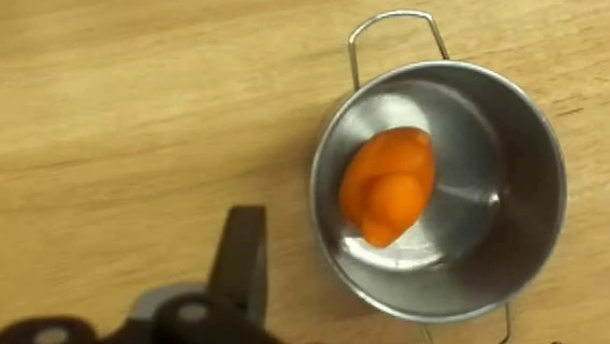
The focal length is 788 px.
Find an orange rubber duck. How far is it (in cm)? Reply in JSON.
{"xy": [386, 185], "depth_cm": 29.8}
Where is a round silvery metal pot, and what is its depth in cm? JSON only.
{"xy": [514, 208], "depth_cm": 33.1}
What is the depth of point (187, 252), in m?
0.346
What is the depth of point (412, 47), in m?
0.347
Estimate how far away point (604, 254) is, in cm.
36.2
